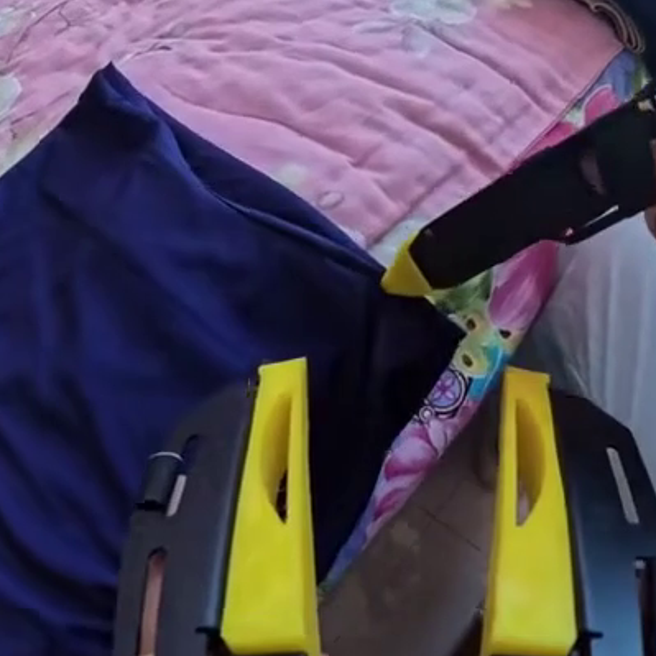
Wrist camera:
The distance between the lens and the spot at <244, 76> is 0.34 m.
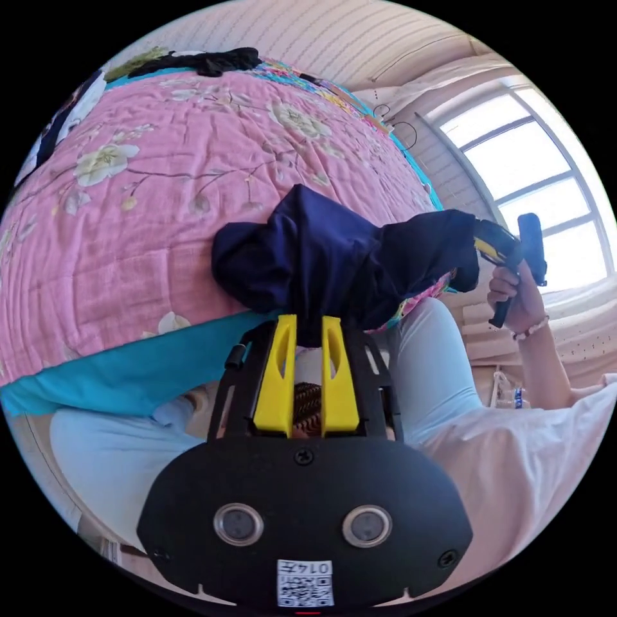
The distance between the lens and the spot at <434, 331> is 0.37 m.
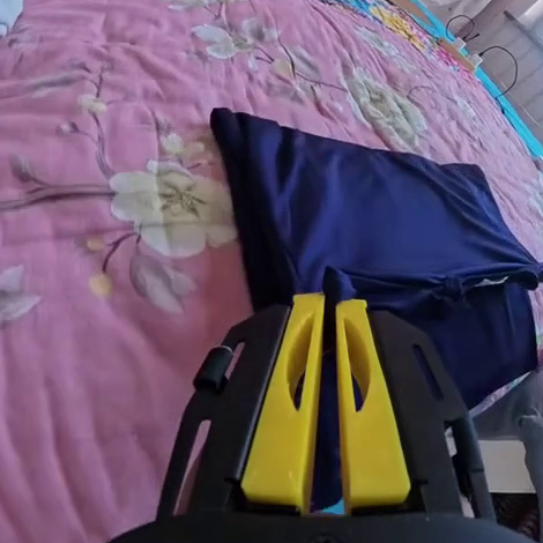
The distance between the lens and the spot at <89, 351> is 0.19 m.
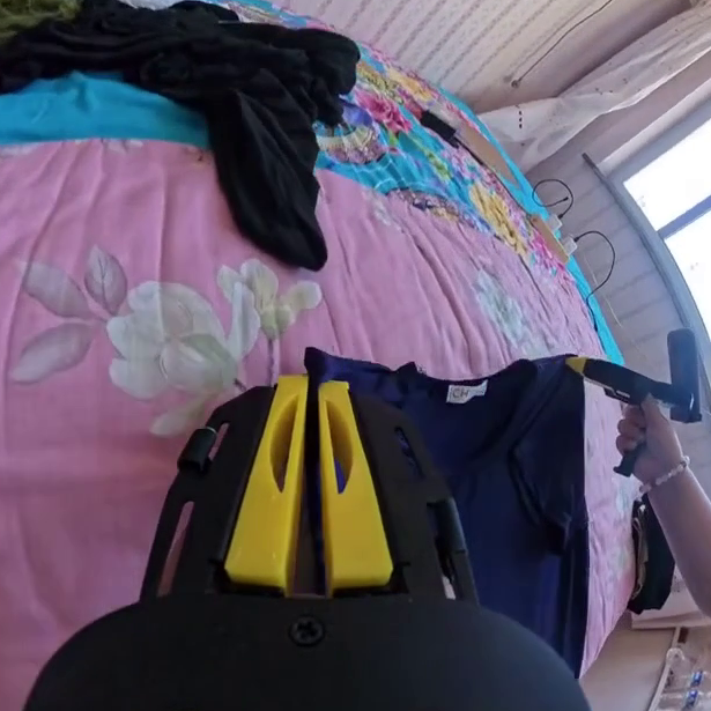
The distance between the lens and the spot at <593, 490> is 0.50 m.
